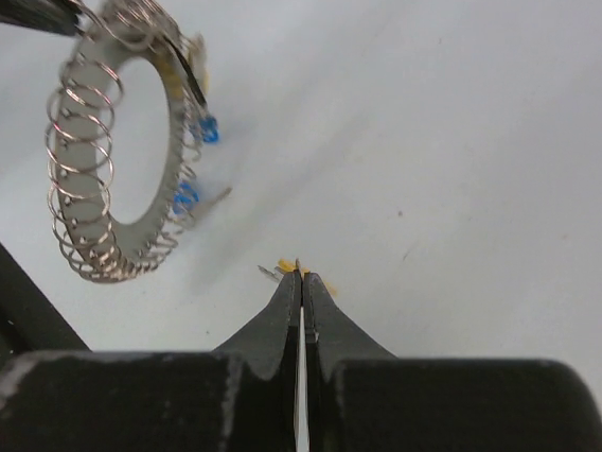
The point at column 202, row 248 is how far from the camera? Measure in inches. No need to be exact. 13
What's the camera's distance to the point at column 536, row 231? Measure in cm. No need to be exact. 33
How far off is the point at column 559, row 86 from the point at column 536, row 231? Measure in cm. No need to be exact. 15
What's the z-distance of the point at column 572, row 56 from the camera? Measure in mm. 389
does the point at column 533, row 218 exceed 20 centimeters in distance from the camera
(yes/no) Yes
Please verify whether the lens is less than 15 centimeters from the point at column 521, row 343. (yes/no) No
